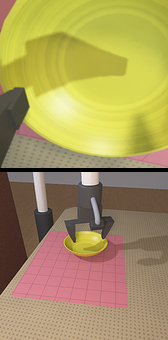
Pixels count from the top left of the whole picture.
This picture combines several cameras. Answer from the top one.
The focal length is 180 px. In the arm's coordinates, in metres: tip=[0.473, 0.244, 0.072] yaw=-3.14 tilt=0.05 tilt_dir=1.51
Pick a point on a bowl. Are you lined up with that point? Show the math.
Bowl: at (119, 67)
Going straight down, the gripper lands at: (102, 67)
Offset right in the picture ~ 0.013 m
Offset up in the picture ~ 0.000 m
Picture right, in the arm's axes = (cos(yaw), sin(yaw)) = (cos(-3.14), sin(-3.14)) = (-1.000, -0.002)
Picture up, in the arm's axes = (-sin(yaw), cos(yaw)) = (0.002, -1.000)
Move = offset right * picture right + offset up * picture up = 0.013 * (-1.000, -0.002) + 0.000 * (0.002, -1.000) = (-0.013, 0.000) m
Target = tip + move = (0.473, 0.244) + (-0.013, 0.000) = (0.460, 0.244) m
Distance to move = sqrt((-0.013)**2 + 0.000**2) = 0.013 m
Lined up (within 0.02 m)? 0.013 < 0.02, so yes
